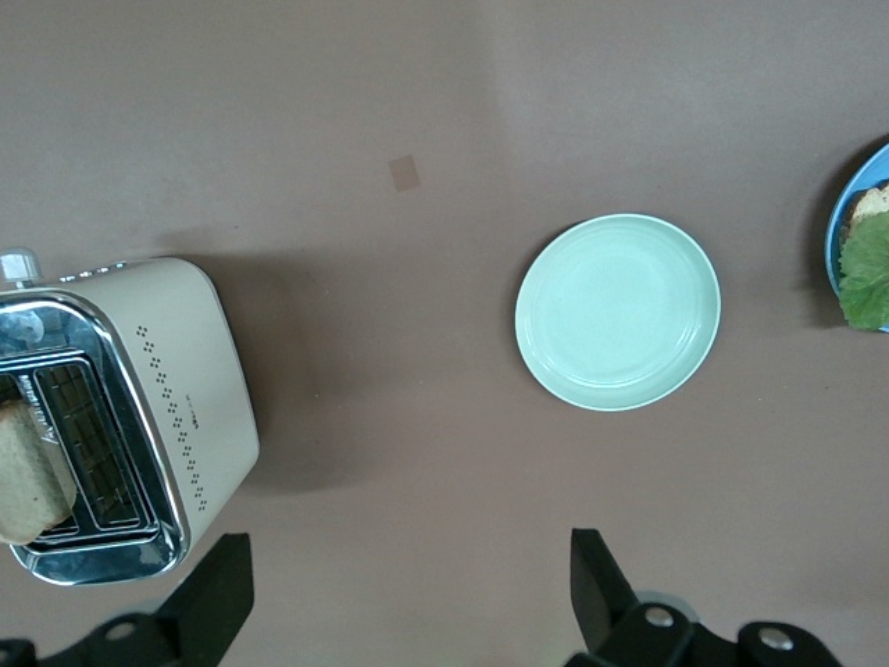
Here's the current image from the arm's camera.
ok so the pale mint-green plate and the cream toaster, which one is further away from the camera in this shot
the pale mint-green plate

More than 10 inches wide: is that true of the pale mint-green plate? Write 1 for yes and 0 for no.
0

